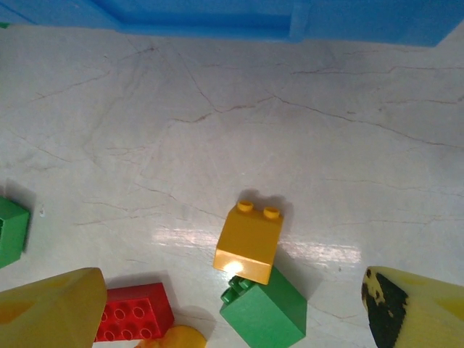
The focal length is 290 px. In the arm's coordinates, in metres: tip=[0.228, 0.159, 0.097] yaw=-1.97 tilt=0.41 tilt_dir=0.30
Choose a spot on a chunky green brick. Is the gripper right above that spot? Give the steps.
Chunky green brick: at (264, 308)
Where the gripper would land: (267, 216)
Error right in the picture ≈ 0.002 m
Error up in the picture ≈ -0.047 m
Picture right, in the arm's axes = (cos(yaw), sin(yaw)) = (cos(-1.97), sin(-1.97)) = (-0.389, -0.921)
Picture up, in the arm's axes = (-sin(yaw), cos(yaw)) = (0.921, -0.389)
Move = error right × picture right + error up × picture up = 0.002 × (-0.389, -0.921) + (-0.047) × (0.921, -0.389) = (-0.044, 0.016) m
Goal = tip + move = (0.228, 0.159) + (-0.044, 0.016) = (0.184, 0.175) m
Length of the move = √((-0.044)² + 0.016²) = 0.047 m
Lined up (within 0.02 m)? 0.047 ≥ 0.02, so no
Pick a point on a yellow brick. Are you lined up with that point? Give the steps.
Yellow brick: at (248, 235)
Where the gripper would land: (267, 216)
Error right in the picture ≈ -0.010 m
Error up in the picture ≈ -0.008 m
Picture right, in the arm's axes = (cos(yaw), sin(yaw)) = (cos(-1.97), sin(-1.97)) = (-0.389, -0.921)
Picture up, in the arm's axes = (-sin(yaw), cos(yaw)) = (0.921, -0.389)
Move = error right × picture right + error up × picture up = -0.010 × (-0.389, -0.921) + (-0.008) × (0.921, -0.389) = (-0.003, 0.012) m
Goal = tip + move = (0.228, 0.159) + (-0.003, 0.012) = (0.225, 0.171) m
Length of the move = √((-0.003)² + 0.012²) = 0.012 m
Lined up (within 0.02 m)? 0.012 < 0.02, so yes
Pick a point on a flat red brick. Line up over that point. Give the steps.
Flat red brick: at (138, 312)
Where the gripper would land: (267, 216)
Error right in the picture ≈ -0.087 m
Error up in the picture ≈ -0.074 m
Picture right, in the arm's axes = (cos(yaw), sin(yaw)) = (cos(-1.97), sin(-1.97)) = (-0.389, -0.921)
Picture up, in the arm's axes = (-sin(yaw), cos(yaw)) = (0.921, -0.389)
Move = error right × picture right + error up × picture up = -0.087 × (-0.389, -0.921) + (-0.074) × (0.921, -0.389) = (-0.034, 0.109) m
Goal = tip + move = (0.228, 0.159) + (-0.034, 0.109) = (0.194, 0.268) m
Length of the move = √((-0.034)² + 0.109²) = 0.114 m
Lined up to begin with (within 0.02 m)? 0.114 ≥ 0.02, so no
